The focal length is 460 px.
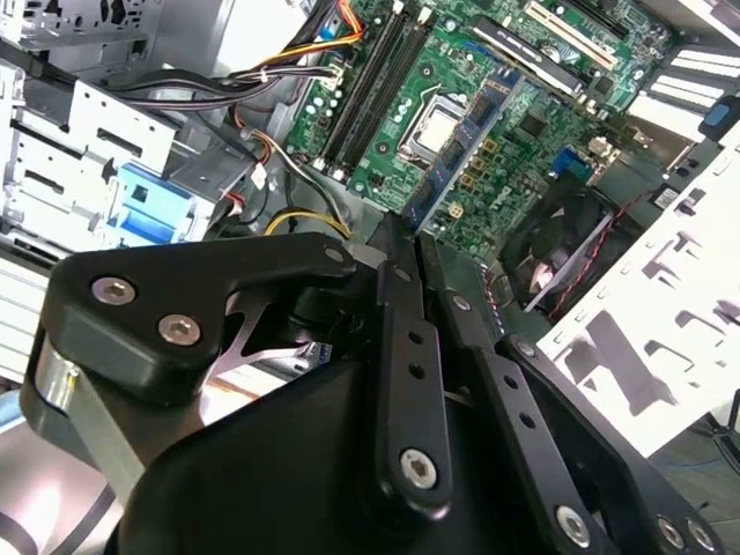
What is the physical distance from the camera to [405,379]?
3.20 inches

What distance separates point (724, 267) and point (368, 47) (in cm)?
42.1

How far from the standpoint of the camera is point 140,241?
307mm

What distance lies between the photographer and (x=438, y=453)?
0.069 metres

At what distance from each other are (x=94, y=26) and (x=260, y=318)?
333 millimetres

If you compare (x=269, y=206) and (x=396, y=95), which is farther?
(x=269, y=206)

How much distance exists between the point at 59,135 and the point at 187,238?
97mm

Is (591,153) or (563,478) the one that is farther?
(591,153)

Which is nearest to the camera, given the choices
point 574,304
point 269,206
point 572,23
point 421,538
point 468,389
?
point 421,538

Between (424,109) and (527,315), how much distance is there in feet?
0.640

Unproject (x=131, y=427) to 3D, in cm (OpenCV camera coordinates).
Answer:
(-3.5, 2.3, 6.8)

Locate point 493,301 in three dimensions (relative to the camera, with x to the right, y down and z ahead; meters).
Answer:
(0.113, 0.025, 0.416)

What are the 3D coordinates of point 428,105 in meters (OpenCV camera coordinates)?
(0.052, -0.145, 0.395)

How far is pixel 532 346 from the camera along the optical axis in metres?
0.127

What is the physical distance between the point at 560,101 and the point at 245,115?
0.281 m

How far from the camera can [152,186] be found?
0.937 ft

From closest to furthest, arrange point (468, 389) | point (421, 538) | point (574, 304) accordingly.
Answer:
point (421, 538) < point (468, 389) < point (574, 304)

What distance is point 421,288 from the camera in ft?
0.412

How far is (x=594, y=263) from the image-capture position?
306 mm

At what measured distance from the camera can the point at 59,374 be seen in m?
0.076

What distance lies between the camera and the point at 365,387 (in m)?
0.083

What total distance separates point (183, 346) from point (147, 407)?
0.011 meters

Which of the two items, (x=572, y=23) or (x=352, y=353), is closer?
(x=352, y=353)
